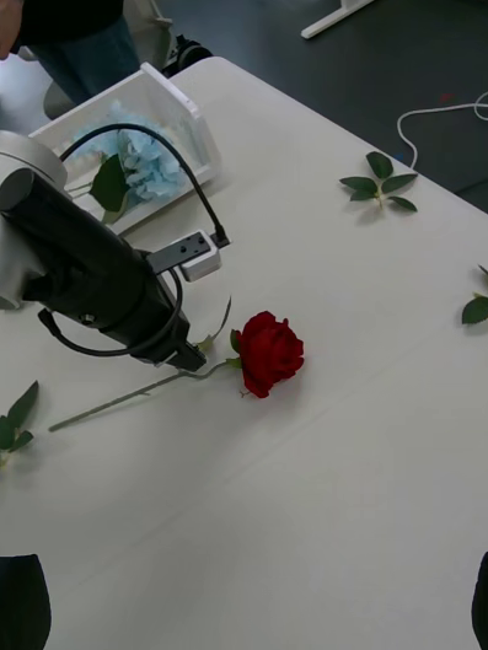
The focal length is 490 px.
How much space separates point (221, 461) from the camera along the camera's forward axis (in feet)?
1.750

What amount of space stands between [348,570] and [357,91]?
2207 millimetres

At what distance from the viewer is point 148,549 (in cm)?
50.1

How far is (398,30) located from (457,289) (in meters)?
2.334

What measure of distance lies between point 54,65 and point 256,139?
790mm

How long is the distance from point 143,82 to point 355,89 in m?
1.604

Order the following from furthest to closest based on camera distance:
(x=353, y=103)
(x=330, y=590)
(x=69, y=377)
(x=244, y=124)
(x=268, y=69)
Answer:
1. (x=268, y=69)
2. (x=353, y=103)
3. (x=244, y=124)
4. (x=69, y=377)
5. (x=330, y=590)

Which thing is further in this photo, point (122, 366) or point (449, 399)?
point (122, 366)

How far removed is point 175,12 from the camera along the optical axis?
11.042 feet

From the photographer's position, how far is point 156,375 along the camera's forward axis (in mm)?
629

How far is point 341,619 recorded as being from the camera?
41.4 cm

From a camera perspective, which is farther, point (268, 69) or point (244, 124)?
point (268, 69)

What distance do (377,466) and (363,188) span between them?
0.408 meters

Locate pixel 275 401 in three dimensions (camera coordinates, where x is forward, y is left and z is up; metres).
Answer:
(0.555, -0.037, -0.088)

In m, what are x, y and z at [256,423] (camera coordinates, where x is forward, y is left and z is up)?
(0.547, -0.014, -0.112)

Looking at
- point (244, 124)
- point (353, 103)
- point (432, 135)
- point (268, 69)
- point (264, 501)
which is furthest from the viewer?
point (268, 69)

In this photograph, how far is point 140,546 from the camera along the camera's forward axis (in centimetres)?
50.6

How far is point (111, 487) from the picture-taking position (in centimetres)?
55.7

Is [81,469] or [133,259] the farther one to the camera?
[81,469]

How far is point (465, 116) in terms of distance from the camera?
1.865 m

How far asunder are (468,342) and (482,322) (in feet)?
0.098

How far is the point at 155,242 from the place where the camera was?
0.784 meters

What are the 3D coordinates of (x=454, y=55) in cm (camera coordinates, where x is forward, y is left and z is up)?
(210.5, -92.4, 118.3)
